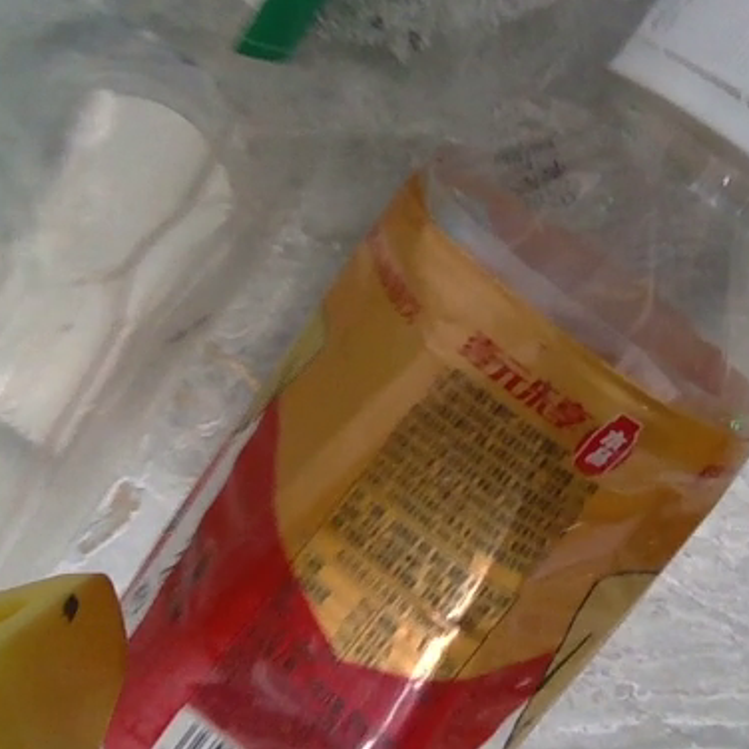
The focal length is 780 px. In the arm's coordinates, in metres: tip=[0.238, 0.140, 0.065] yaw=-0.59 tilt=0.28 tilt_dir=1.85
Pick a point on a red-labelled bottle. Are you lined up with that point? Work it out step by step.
Red-labelled bottle: at (485, 431)
Where the gripper would land: (475, 606)
Gap right in the image ~ 0.003 m
Gap up in the image ~ 0.025 m
Image right, in the arm's axes = (cos(yaw), sin(yaw)) = (cos(-0.59), sin(-0.59)) = (0.831, -0.556)
Image up, in the arm's axes = (-sin(yaw), cos(yaw)) = (0.556, 0.831)
Move = gap right * image right + gap up * image up = 0.003 * (0.831, -0.556) + 0.025 * (0.556, 0.831) = (0.016, 0.019) m
Goal = tip + move = (0.238, 0.140) + (0.016, 0.019) = (0.254, 0.159) m
Length of the move = sqrt(0.016**2 + 0.019**2) = 0.025 m
Lined up (within 0.02 m)? 0.025 >= 0.02, so no
